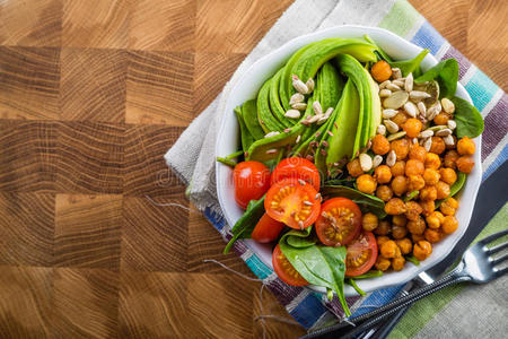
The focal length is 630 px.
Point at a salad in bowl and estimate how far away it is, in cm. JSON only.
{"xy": [350, 162], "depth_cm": 36.8}
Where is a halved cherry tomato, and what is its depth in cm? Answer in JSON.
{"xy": [292, 202], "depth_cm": 34.6}
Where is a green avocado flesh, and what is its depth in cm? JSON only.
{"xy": [332, 98], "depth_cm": 36.8}
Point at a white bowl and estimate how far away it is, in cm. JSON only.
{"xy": [250, 93], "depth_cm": 38.6}
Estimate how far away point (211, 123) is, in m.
0.440
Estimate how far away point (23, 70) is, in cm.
49.6
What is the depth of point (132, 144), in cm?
48.1
